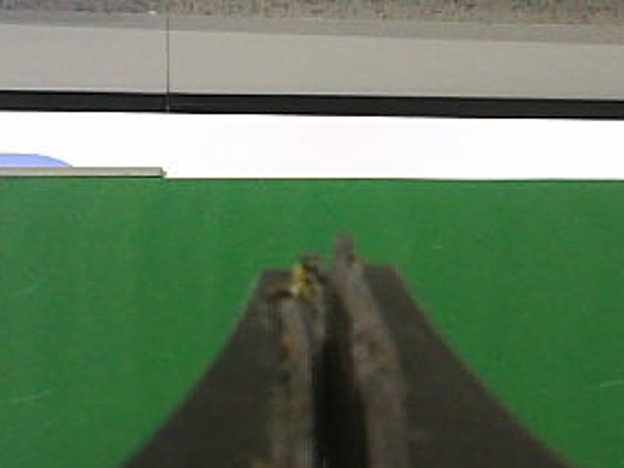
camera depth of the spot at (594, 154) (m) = 0.54
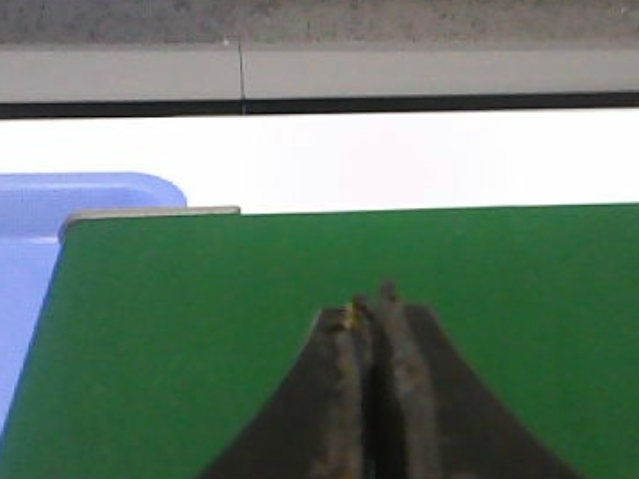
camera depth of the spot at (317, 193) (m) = 0.52
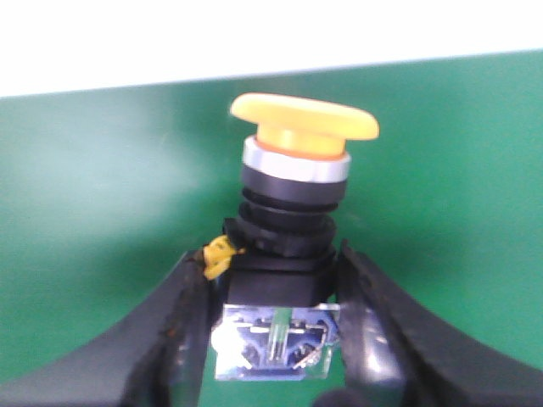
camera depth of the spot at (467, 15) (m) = 0.18
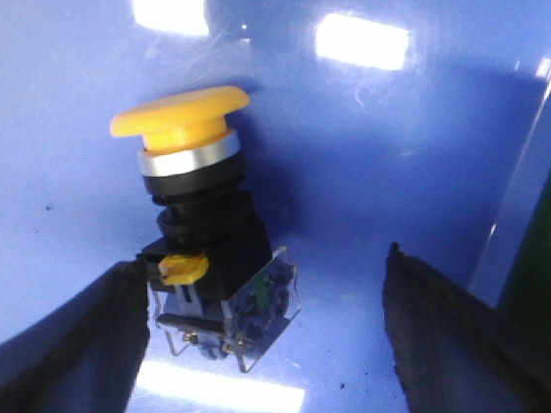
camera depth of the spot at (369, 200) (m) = 0.16
